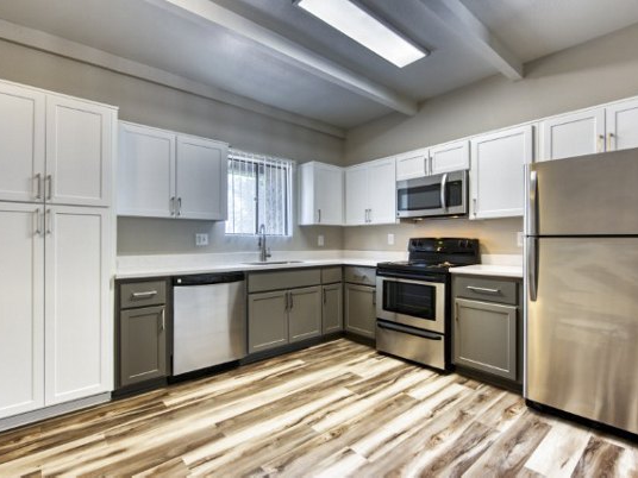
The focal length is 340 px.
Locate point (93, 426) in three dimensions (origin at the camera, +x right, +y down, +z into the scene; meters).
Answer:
(-1.42, 1.18, 2.17)

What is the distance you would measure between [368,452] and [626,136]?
269 cm

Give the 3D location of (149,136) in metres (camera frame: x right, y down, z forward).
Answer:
(-1.46, -0.89, 2.95)

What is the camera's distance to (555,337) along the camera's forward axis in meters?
2.19

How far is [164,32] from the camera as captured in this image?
2.64 m

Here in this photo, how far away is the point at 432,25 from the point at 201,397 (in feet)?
10.8

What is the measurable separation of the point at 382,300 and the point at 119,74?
3.23 metres

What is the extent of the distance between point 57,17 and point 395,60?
2595 mm

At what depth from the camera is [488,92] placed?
338 cm

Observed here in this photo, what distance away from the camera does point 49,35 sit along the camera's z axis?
2689 millimetres

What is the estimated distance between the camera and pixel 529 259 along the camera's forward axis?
7.46 feet

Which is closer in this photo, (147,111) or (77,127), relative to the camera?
(77,127)

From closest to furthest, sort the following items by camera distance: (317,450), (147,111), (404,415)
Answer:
(317,450), (404,415), (147,111)

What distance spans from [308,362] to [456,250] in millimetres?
1828

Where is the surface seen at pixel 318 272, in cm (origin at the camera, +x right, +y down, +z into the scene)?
(0, 37, 371)

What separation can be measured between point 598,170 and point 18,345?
3.69 m

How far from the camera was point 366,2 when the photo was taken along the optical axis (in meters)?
2.23

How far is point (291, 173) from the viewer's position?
4312 millimetres

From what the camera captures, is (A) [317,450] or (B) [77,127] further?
(B) [77,127]

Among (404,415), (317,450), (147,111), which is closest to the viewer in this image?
(317,450)

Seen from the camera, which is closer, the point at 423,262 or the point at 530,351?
the point at 530,351

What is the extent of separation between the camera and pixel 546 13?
243 cm

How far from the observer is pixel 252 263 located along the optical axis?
12.5 ft
